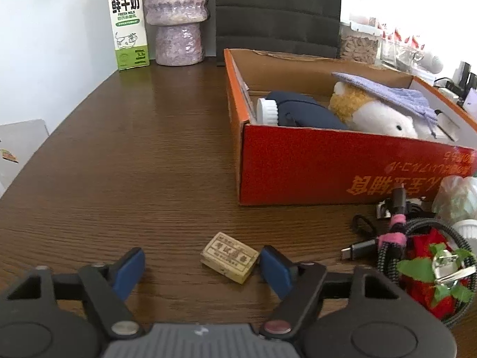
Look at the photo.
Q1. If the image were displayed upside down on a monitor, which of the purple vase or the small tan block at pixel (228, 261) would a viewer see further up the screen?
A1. The small tan block.

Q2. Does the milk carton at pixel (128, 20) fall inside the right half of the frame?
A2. No.

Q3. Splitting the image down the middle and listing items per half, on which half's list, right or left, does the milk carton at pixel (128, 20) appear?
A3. Left.

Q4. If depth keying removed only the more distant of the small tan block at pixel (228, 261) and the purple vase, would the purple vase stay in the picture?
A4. No.

